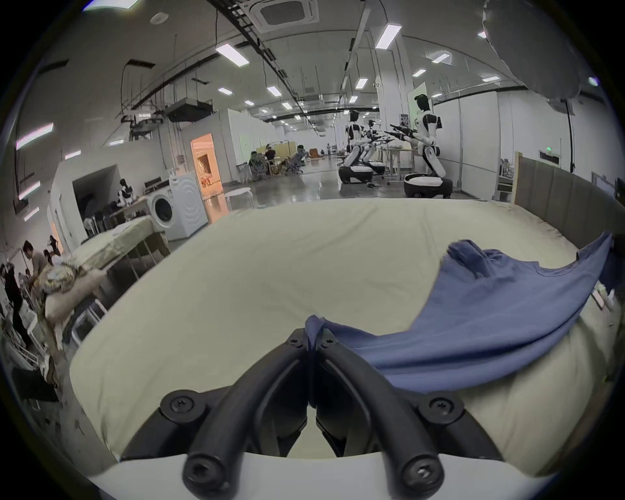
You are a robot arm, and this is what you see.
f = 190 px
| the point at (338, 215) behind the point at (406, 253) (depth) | 28.9 cm |
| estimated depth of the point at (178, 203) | 188.2 cm |
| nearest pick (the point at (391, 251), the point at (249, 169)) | the point at (391, 251) |
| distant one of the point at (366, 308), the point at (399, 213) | the point at (399, 213) |
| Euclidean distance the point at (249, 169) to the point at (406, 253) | 712.1 cm |
